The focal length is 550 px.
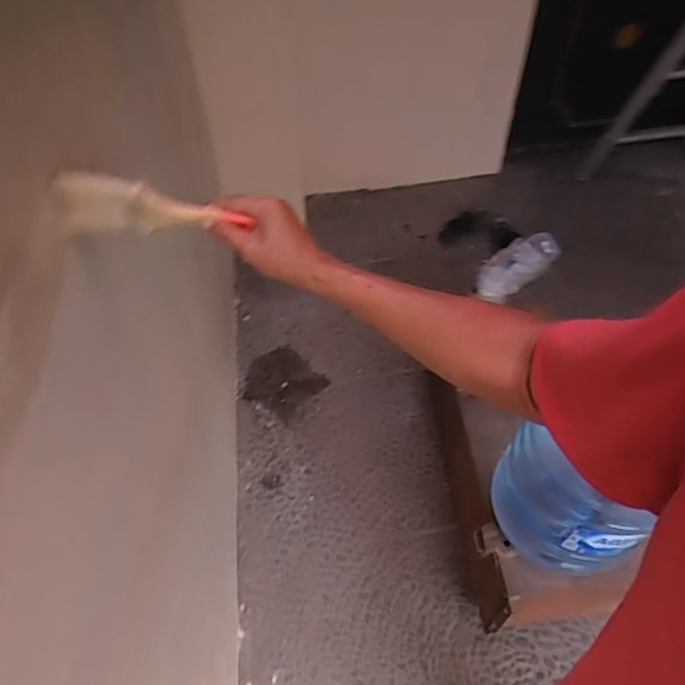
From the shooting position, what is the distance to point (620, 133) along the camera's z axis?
195.5cm

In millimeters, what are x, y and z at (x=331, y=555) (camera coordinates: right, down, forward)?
(-28, 535, 1391)

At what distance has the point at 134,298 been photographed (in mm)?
1453

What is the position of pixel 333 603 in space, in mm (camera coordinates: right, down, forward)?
(-22, 621, 1321)

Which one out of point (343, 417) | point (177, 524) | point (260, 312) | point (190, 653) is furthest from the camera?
point (260, 312)

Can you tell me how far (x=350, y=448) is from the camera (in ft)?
5.12

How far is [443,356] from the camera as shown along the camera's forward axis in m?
0.51

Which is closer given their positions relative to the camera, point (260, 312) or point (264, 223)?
point (264, 223)

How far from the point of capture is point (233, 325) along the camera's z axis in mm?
1794

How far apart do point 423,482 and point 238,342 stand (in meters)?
0.75

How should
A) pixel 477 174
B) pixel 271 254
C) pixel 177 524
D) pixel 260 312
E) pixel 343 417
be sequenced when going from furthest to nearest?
pixel 477 174 > pixel 260 312 > pixel 343 417 > pixel 177 524 > pixel 271 254

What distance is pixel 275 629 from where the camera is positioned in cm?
129.6

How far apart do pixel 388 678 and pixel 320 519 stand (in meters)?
0.39

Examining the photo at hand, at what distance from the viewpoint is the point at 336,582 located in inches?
53.20

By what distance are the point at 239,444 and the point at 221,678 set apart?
0.57 meters

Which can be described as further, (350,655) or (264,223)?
(350,655)

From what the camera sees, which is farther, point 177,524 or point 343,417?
point 343,417

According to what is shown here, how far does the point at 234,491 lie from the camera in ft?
5.07

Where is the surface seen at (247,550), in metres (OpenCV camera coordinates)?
(-0.241, 0.527, 1.408)

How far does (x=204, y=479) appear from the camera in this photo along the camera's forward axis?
152.1 centimetres

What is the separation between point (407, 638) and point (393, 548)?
0.20m

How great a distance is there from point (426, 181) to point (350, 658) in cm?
172.8

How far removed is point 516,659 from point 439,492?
40.5cm
